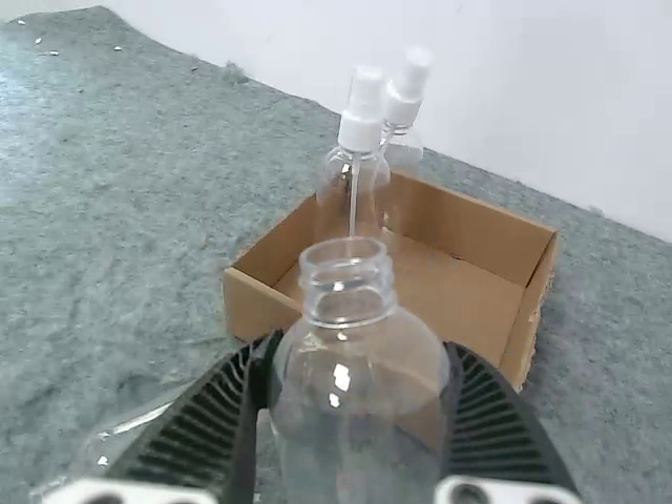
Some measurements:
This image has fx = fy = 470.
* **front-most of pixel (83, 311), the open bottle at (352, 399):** the open bottle at (352, 399)
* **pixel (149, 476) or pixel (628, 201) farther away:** pixel (628, 201)
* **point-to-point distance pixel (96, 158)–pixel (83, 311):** 18.0cm
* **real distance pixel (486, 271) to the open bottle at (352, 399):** 27.7cm
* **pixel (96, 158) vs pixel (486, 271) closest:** pixel (486, 271)
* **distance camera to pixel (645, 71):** 37.0cm
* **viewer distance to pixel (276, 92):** 54.9cm
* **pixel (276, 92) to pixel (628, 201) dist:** 38.2cm
